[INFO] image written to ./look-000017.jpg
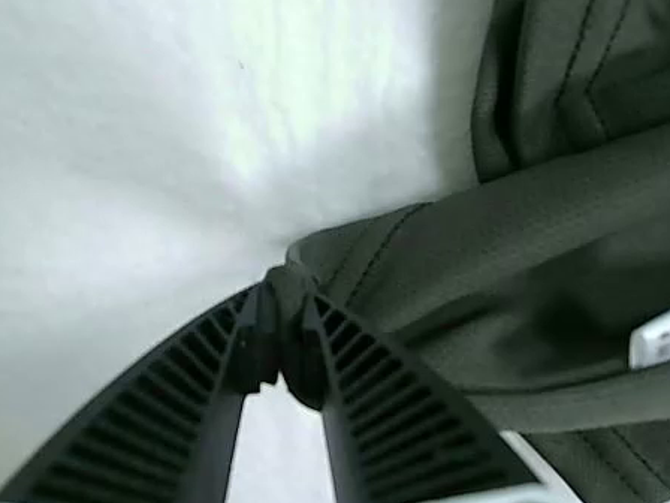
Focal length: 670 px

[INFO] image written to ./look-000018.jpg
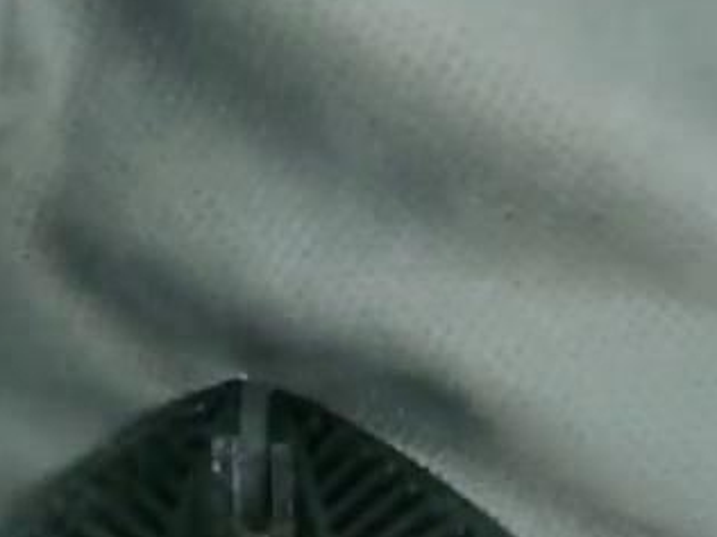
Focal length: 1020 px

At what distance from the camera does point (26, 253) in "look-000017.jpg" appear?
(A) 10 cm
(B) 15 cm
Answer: B
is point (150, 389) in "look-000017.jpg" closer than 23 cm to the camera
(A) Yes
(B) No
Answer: A
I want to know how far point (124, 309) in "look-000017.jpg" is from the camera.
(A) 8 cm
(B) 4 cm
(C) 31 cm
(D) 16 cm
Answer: D
